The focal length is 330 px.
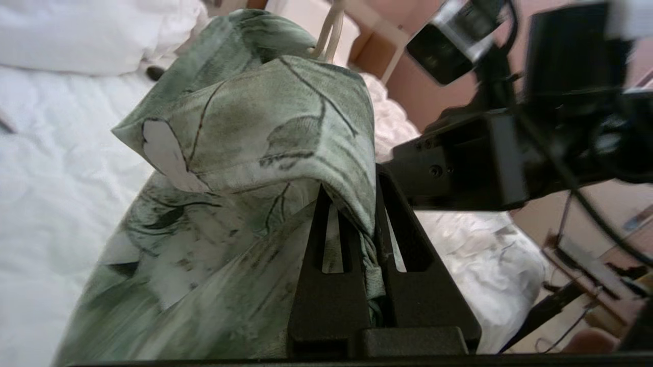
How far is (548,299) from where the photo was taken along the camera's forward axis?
126.8 cm

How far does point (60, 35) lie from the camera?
67.0 cm

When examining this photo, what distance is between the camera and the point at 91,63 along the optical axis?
0.752 metres

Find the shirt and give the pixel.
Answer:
(244, 127)

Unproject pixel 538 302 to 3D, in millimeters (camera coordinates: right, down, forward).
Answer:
(856, 452, 1314)

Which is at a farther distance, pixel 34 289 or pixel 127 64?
pixel 127 64

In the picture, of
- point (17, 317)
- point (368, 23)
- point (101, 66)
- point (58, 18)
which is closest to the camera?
point (17, 317)

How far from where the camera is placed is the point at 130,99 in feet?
2.600

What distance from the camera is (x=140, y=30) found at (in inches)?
31.93

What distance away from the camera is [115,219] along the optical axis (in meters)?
0.513

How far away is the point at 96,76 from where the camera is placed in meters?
0.788

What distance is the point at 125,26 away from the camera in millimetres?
771

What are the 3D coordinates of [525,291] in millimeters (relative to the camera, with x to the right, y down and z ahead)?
(725, 372, 1191)

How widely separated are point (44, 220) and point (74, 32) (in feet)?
1.512

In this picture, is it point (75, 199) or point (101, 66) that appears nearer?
point (75, 199)

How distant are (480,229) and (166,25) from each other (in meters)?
1.203

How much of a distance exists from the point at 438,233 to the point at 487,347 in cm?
37.1

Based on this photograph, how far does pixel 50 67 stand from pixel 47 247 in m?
0.485
